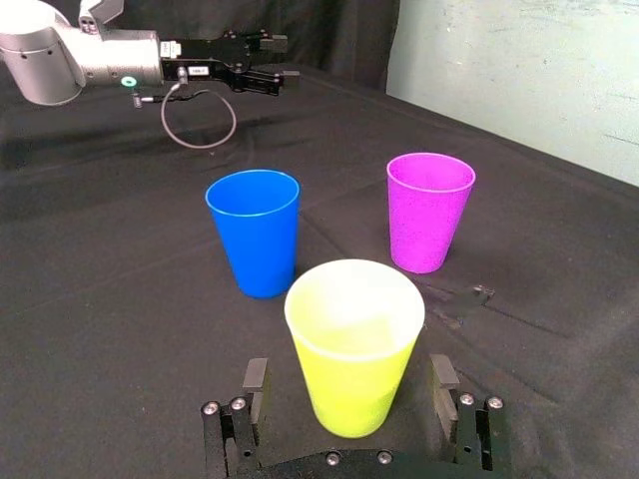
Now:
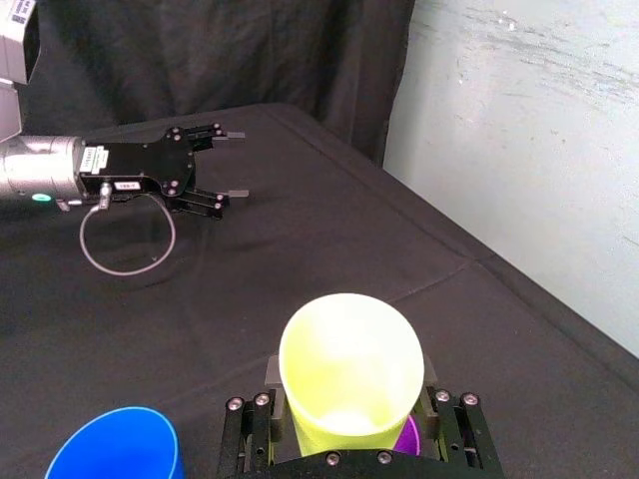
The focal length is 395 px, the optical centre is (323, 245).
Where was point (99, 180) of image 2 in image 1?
[176, 64]
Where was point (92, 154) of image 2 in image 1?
[167, 46]
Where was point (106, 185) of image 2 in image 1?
[181, 68]
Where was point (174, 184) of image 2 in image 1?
[239, 65]
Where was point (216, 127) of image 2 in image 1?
[262, 31]
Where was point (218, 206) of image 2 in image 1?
[276, 80]
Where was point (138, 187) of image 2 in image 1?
[207, 72]
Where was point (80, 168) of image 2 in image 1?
[160, 54]
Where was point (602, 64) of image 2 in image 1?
out of view
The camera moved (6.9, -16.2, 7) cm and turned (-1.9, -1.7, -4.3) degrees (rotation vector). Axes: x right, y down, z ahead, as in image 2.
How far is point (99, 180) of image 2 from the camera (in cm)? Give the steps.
In image 1: (176, 64)
Lens distortion: small
With the camera's turn undone = (176, 64) rotated by (1.9, 1.7, 4.3) degrees = (201, 40)
Shift in y = 40 - 180 = -140 px
Pixels from centre = 40 - 245 = -205 px
Depth = (focal length * move down - pixels from centre * move ahead) / shift = (395 * (-16.2) - (-205) * 7) / (-140) = (-6399 - (-1435)) / (-140) = -4964 / (-140) = 35.5 cm
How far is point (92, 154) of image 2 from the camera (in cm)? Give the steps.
In image 1: (167, 46)
Lens distortion: small
With the camera's turn undone = (167, 46) rotated by (1.9, 1.7, 4.3) degrees = (194, 21)
Shift in y = 21 - 154 = -133 px
Pixels from centre = 21 - 245 = -224 px
Depth = (focal length * move down - pixels from centre * move ahead) / shift = (395 * (-16.2) - (-224) * 7) / (-133) = (-6399 - (-1568)) / (-133) = -4831 / (-133) = 36.3 cm
